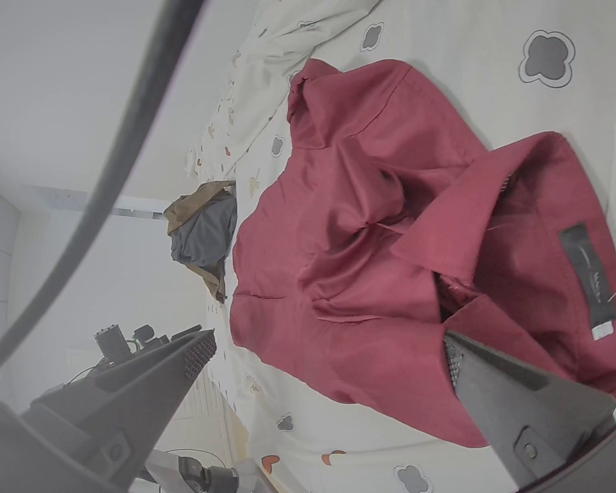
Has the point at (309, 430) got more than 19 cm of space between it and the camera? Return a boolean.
true
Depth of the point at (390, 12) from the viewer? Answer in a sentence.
The distance from the camera to the point at (390, 12) is 19.6 cm.
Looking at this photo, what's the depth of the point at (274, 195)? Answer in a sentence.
From where the picture was taken, the point at (274, 195) is about 43.4 cm away.
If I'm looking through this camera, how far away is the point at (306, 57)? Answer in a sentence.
Looking through the camera, the point at (306, 57) is about 37.5 cm away.
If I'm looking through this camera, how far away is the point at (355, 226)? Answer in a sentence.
The distance between the lens and the point at (355, 226) is 17.4 cm.
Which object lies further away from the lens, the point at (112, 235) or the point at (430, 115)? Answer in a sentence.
Measured from the camera, the farther of the point at (112, 235) and the point at (430, 115) is the point at (112, 235).
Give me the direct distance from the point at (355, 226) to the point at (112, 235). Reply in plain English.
Straight-line distance, the point at (355, 226) to the point at (112, 235): 382.7 cm.
